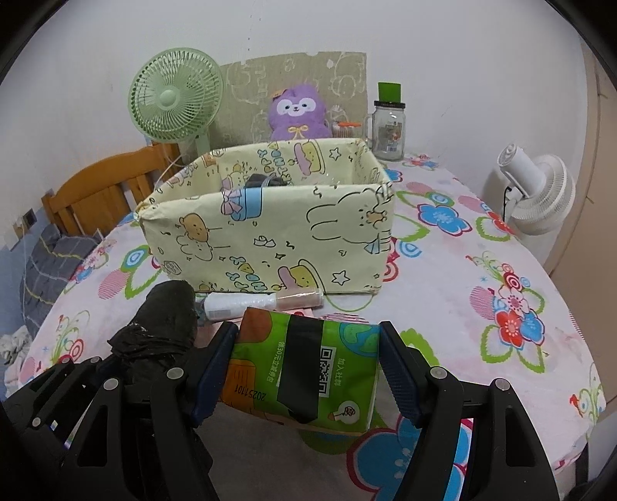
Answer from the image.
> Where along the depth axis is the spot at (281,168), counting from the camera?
around 26.8 centimeters
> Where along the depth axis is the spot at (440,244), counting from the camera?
around 24.1 centimeters
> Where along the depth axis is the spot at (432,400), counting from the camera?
around 6.1 centimeters
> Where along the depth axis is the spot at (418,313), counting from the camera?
around 17.6 centimeters
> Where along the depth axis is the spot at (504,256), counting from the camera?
around 21.5 centimeters
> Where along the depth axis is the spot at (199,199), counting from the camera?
around 14.1 centimeters
